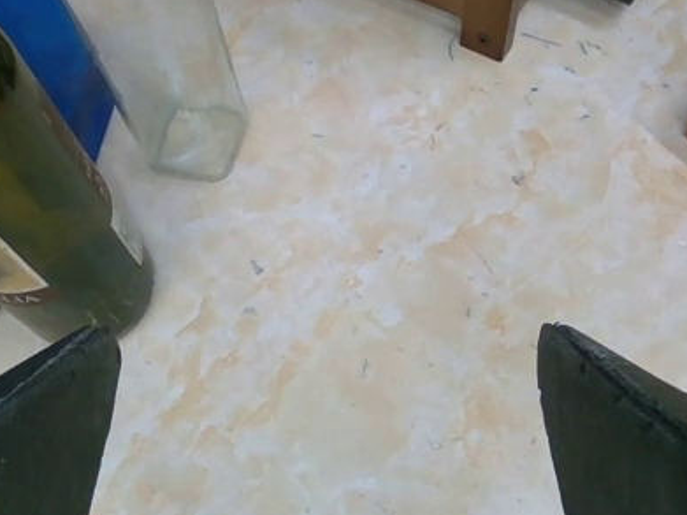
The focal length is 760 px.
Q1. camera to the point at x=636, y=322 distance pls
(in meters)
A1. 0.390 meters.

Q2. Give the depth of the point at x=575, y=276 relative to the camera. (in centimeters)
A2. 40.2 centimeters.

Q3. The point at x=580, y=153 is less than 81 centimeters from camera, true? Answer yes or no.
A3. Yes.

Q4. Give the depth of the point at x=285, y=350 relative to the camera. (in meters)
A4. 0.396 meters.

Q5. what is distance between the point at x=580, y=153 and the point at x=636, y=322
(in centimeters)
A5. 10.3 centimeters.

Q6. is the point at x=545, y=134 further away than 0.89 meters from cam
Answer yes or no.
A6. No.

